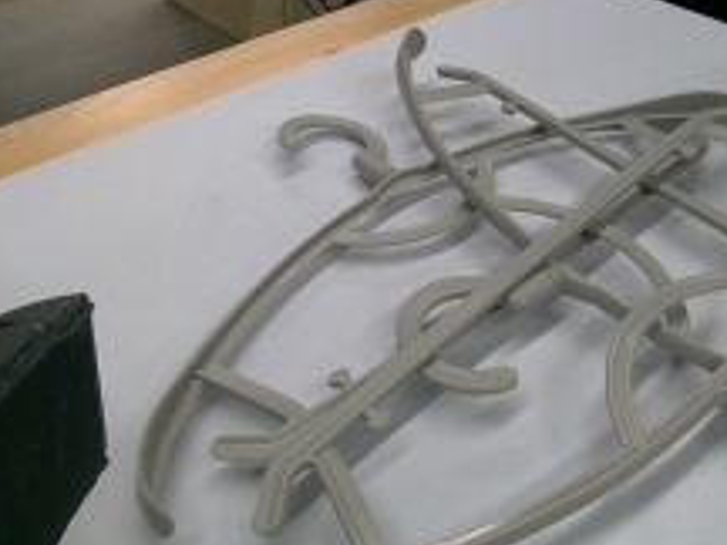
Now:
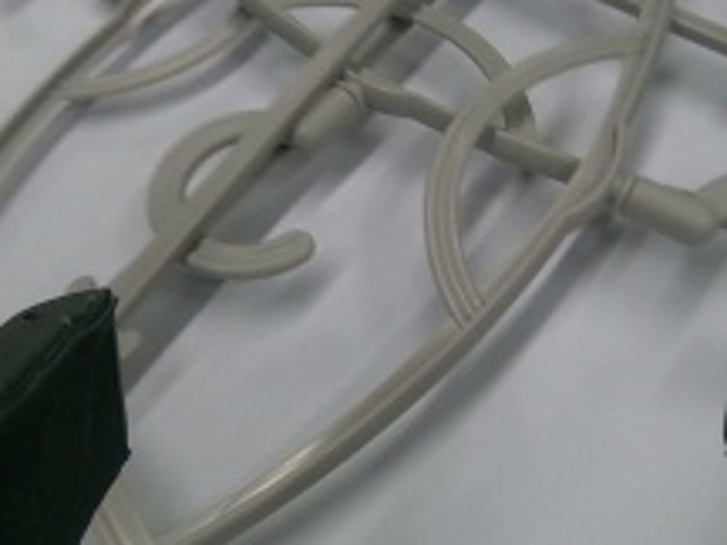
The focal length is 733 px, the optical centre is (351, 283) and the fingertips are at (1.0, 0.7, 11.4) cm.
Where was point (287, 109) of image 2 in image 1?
[506, 280]
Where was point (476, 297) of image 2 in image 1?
[642, 437]
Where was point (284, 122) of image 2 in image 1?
[503, 289]
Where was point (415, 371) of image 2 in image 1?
[591, 481]
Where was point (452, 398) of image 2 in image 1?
[609, 514]
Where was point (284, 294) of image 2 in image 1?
[485, 412]
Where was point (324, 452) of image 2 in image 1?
[512, 527]
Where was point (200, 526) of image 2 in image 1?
out of view
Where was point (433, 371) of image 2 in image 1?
[603, 484]
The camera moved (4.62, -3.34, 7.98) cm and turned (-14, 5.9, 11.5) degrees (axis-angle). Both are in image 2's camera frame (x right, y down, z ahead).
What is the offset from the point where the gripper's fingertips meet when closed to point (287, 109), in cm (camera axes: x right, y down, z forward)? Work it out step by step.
Match in image 1: (506, 280)
Lens distortion: small
With the camera's turn undone = (506, 280) rotated by (14, -5.9, -11.5) degrees = (411, 75)
Disparity in x = 411 - 287 = 124 px
Pixels from centre = 411 - 351 = 60 px
Depth = (focal length × move right - pixels from centre × move ahead) / disparity = (733 × 4.62 - 60 × 7.98) / 124 = (3386.46 - 478.8) / 124 = 2907.66 / 124 = 23.4 cm
Right of the camera = (x - centre x) × depth / focal length = (287 - 351) × 23.4 / 733 = -2.0 cm
Down from the camera = (y - centre y) × depth / focal length = (109 - 283) × 23.4 / 733 = -5.6 cm
From the fingertips = (right, down, depth) - fingertips = (-2.0, -5.6, 23.4) - (1.0, 0.7, 11.4) = (-3.0, -6.3, 12.0) cm
Would the fingertips close on that exact spot? no
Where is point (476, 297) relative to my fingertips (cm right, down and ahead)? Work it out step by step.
Match in image 1: (642, 437)
Lens distortion: small
With the camera's turn undone = (642, 437) rotated by (14, -5.9, -11.5) degrees = (561, 204)
Disparity in y = 204 - 297 = -93 px
Pixels from centre = 204 - 283 = -79 px
Depth = (focal length × move down - pixels from centre × move ahead) / disparity = (733 × (-3.34) - (-79) × 7.98) / (-93) = (-2448.22 - (-630.42)) / (-93) = -1817.8 / (-93) = 19.5 cm
Right of the camera = (x - centre x) × depth / focal length = (476 - 351) × 19.5 / 733 = 3.3 cm
Down from the camera = (y - centre y) × depth / focal length = (297 - 283) × 19.5 / 733 = 0.4 cm
From the fingertips = (right, down, depth) - fingertips = (3.3, 0.4, 19.5) - (1.0, 0.7, 11.4) = (2.3, -0.3, 8.1) cm
Would the fingertips close on that exact spot? no
